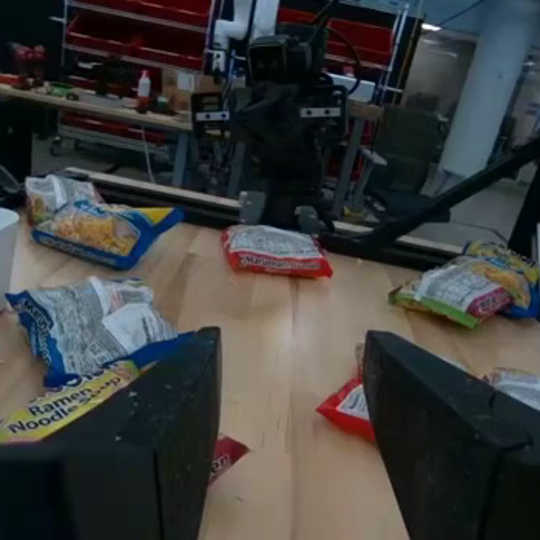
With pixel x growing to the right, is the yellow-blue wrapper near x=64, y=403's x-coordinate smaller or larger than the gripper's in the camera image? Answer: smaller
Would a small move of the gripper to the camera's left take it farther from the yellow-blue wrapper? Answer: no
